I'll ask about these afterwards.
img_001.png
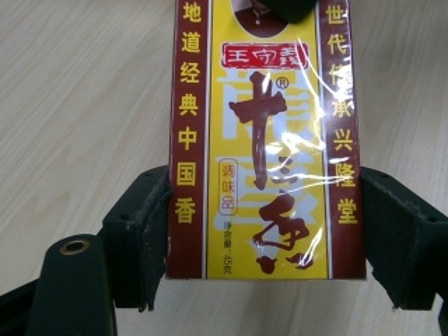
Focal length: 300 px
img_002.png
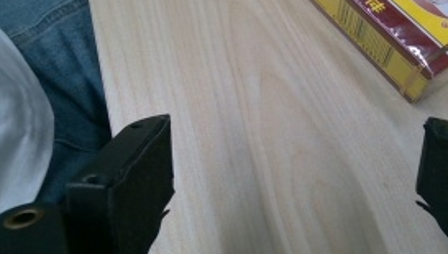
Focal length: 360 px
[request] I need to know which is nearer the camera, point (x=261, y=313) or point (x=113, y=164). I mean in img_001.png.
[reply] point (x=261, y=313)
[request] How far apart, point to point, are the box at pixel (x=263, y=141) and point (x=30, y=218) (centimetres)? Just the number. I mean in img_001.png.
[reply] 17.7
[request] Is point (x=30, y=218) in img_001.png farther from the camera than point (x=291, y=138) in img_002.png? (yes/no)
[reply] yes
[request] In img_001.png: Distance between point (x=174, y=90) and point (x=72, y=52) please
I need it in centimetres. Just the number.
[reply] 22.5
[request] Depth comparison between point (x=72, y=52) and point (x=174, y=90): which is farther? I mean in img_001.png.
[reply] point (x=72, y=52)
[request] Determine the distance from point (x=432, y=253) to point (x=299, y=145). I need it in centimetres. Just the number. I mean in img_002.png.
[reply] 6.0
